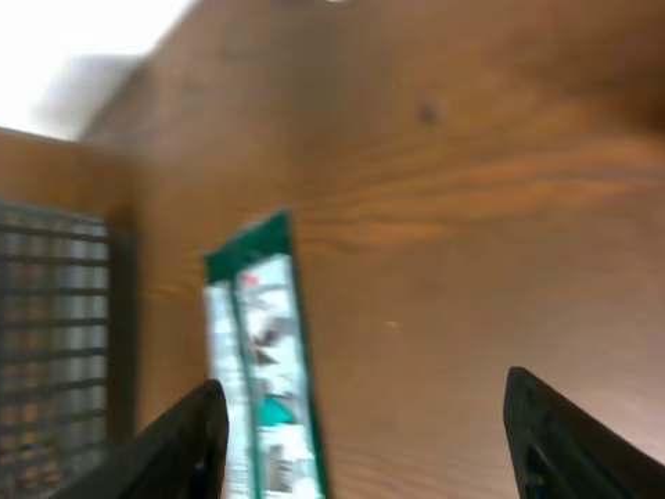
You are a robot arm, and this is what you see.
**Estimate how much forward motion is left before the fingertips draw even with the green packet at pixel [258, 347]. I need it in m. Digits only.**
0.235

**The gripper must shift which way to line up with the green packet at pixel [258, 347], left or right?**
left

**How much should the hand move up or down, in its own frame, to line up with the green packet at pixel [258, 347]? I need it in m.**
down by 0.161

